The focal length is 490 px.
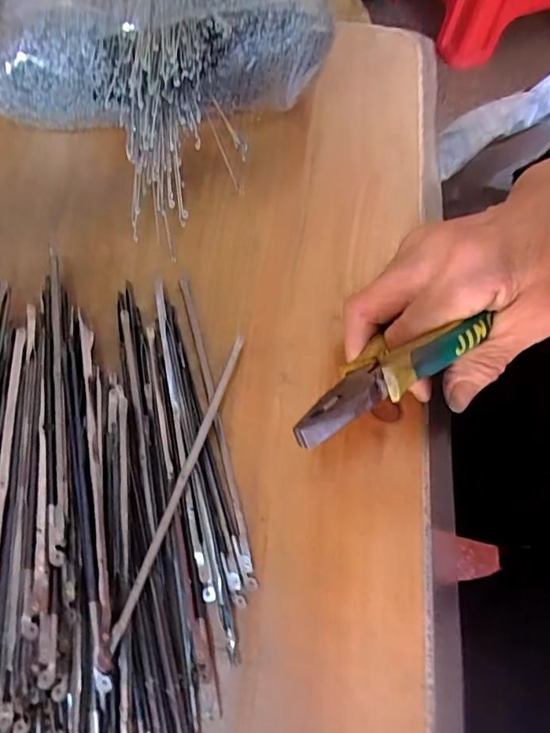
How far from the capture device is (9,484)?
0.22 metres

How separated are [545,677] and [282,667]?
0.16m

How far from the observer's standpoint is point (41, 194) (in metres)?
0.34

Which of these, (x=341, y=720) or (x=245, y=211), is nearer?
(x=341, y=720)

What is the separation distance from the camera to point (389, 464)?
26.3 centimetres

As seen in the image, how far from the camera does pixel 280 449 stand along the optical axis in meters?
0.27

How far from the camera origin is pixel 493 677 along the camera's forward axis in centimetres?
26.7

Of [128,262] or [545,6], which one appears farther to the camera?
[545,6]

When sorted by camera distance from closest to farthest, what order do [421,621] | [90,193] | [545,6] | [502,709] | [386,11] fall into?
[421,621]
[502,709]
[90,193]
[545,6]
[386,11]

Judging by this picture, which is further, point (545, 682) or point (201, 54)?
point (201, 54)

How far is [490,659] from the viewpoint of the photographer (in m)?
0.27

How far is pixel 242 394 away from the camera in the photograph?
0.28 m

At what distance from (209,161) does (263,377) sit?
174 mm

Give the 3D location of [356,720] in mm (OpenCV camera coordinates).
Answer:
(37, 165, 209)

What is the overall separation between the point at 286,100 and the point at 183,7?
83mm

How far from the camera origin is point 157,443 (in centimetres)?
25.3

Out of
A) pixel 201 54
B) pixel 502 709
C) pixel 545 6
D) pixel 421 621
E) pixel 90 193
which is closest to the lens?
pixel 421 621

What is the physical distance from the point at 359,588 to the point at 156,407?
0.14 meters

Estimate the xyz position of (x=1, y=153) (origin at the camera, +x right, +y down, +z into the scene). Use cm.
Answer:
(-20.0, -14.8, 36.1)

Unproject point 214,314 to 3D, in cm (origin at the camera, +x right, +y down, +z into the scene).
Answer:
(-3.9, -2.7, 30.4)

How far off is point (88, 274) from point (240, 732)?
10.66 inches

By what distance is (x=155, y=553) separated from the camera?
0.22 meters

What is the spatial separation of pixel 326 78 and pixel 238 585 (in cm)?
43.5
